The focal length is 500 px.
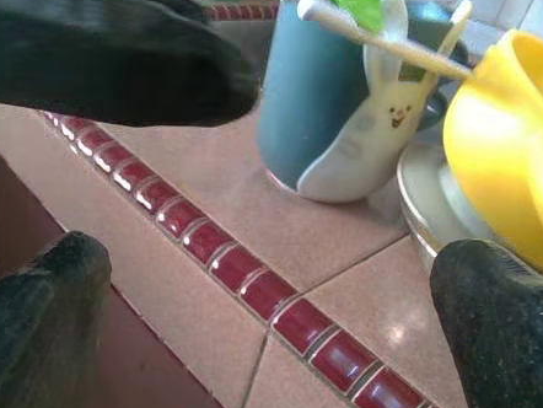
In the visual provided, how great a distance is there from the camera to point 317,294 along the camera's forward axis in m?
0.197

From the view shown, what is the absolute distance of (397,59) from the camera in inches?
8.17

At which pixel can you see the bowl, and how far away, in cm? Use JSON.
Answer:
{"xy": [537, 164], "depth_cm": 16.0}

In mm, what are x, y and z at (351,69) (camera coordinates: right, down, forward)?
(33, -55, 209)

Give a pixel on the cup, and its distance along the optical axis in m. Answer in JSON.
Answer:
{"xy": [321, 113], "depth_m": 0.222}

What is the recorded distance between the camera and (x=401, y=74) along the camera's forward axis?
213 millimetres

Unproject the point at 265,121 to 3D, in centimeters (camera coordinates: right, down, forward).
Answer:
(-0.3, -4.0, 24.5)

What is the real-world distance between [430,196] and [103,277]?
0.152 metres

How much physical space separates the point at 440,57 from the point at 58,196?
0.223 m

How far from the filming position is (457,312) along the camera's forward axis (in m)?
0.089

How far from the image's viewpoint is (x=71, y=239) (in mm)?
90

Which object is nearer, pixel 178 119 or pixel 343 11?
pixel 178 119

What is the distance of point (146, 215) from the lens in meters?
0.224

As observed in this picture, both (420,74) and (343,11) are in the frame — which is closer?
(343,11)

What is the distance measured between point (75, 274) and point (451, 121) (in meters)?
0.163

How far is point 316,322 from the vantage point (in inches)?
7.23

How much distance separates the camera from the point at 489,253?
9.0 centimetres

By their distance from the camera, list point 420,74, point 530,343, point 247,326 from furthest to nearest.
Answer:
point 420,74
point 247,326
point 530,343

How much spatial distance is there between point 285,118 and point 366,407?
130 mm
